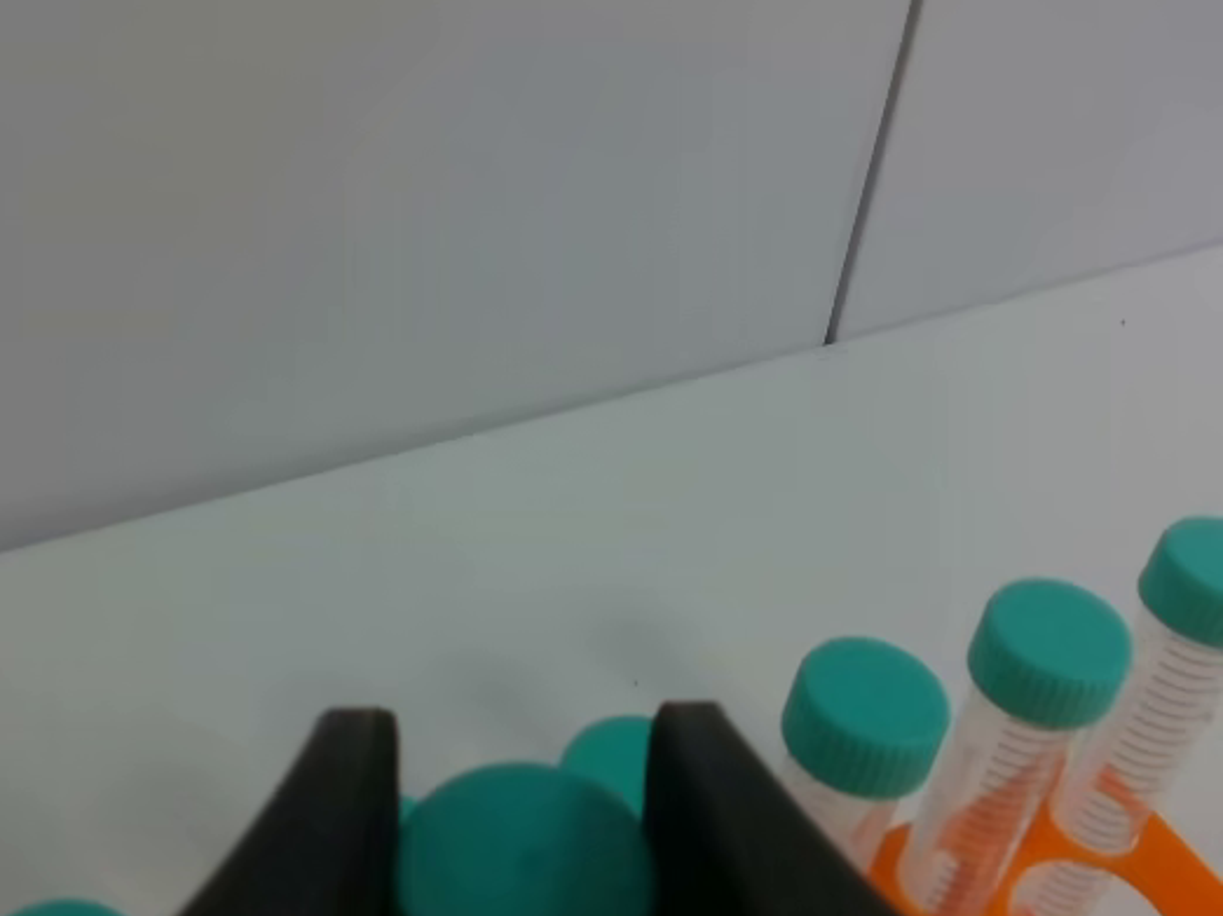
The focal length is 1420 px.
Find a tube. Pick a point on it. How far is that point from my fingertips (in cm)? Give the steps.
Where the fingertips would meet: at (525, 810), depth ≈ 12.4 cm
Tube: at (521, 889), depth ≈ 10.4 cm
Ahead = object depth − fingertip depth = 10.4 − 12.4 = -2.0 cm
Right of the fingertips ≈ -0.1 cm
Down from the fingertips ≈ 0.1 cm
Total distance = √(ahead² + right² + down²) = √((-2.0)² + (-0.1)² + 0.1²) = 2.0 cm
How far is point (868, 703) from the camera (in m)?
0.206
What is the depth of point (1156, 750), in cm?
25.9
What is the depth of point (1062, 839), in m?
0.275
